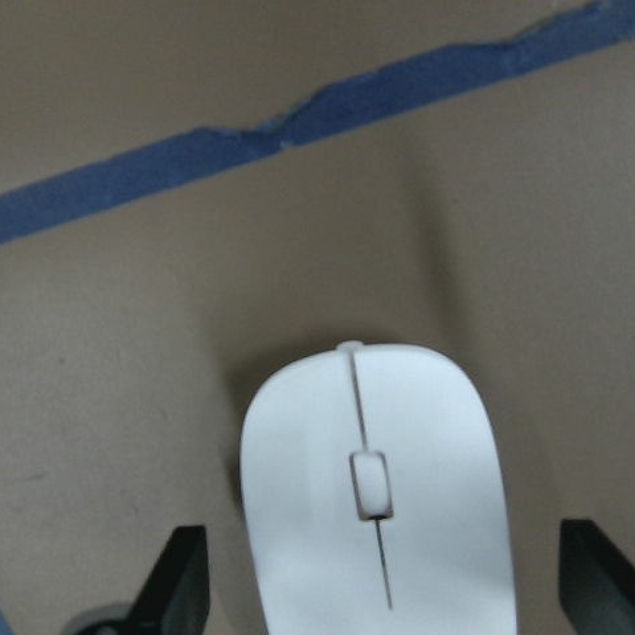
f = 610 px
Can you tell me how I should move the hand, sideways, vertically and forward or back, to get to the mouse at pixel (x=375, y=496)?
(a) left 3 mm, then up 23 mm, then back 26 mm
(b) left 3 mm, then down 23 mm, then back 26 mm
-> (a)
